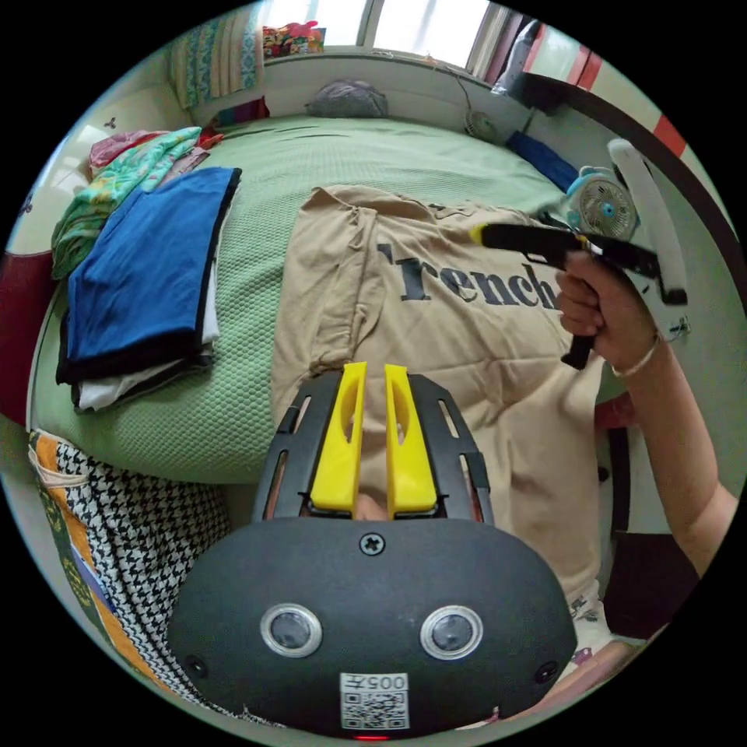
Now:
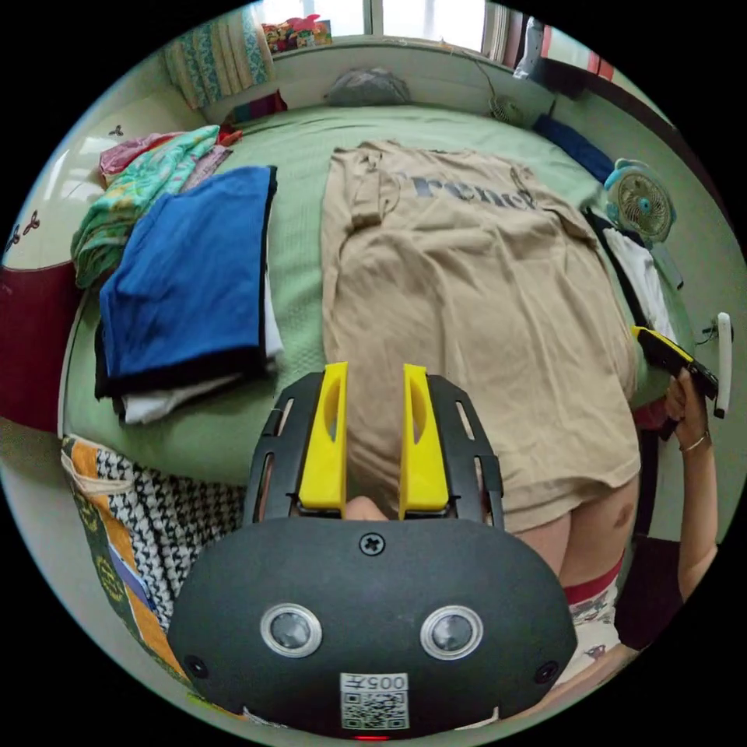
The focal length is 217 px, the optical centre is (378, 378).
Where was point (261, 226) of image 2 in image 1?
[214, 221]
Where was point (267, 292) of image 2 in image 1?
[211, 282]
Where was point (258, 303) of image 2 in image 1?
[200, 290]
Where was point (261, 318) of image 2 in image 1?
[200, 305]
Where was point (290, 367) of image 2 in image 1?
[225, 354]
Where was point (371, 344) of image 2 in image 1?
[303, 331]
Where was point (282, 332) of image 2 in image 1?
[220, 320]
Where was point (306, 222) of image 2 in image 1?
[259, 220]
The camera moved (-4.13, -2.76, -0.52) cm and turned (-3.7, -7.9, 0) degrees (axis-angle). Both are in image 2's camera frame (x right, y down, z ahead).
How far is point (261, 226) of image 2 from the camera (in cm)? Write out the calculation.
Same point in image 1: (214, 221)
Lens distortion: too large to triangulate
Depth by eye: about 20.6 cm
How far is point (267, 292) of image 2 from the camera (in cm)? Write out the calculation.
Same point in image 1: (211, 282)
Lens distortion: too large to triangulate
Depth by eye: about 22.3 cm
